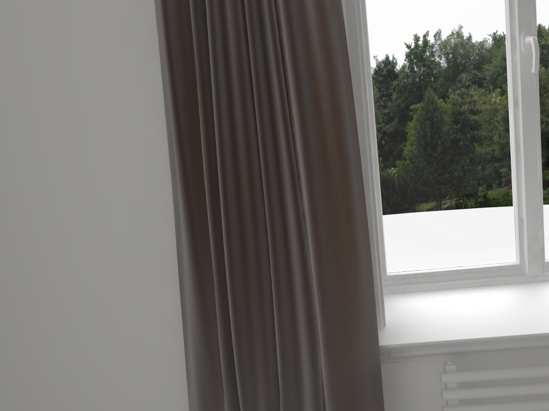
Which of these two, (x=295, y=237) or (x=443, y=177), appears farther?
(x=443, y=177)

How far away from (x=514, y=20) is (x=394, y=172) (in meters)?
0.61

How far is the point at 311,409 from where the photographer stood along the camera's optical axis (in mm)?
1232

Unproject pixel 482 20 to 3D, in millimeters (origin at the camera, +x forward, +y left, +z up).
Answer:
(1558, -681, 609)

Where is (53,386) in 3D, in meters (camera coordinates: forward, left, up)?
(1.43, 0.66, -0.54)

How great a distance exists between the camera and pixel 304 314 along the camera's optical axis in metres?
1.20

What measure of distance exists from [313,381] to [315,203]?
18.0 inches

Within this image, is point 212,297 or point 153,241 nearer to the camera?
point 212,297

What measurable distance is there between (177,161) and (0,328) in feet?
2.55

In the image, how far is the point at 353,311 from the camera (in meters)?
1.20

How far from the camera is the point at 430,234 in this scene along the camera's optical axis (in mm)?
1661

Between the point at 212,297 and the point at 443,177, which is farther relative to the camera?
the point at 443,177

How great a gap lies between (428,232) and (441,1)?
0.77 meters

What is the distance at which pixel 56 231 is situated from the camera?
1.36 metres

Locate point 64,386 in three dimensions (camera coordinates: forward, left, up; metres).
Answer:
(1.43, 0.63, -0.54)

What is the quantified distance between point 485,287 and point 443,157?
466 millimetres

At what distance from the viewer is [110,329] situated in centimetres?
140

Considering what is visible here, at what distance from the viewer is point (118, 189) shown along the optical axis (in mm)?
1338

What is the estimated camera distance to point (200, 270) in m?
1.23

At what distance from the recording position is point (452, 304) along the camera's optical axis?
4.92 ft

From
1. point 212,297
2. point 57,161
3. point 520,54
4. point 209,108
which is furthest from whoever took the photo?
point 520,54

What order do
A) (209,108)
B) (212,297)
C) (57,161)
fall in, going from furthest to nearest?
(57,161), (212,297), (209,108)

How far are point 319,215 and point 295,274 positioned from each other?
0.55 ft
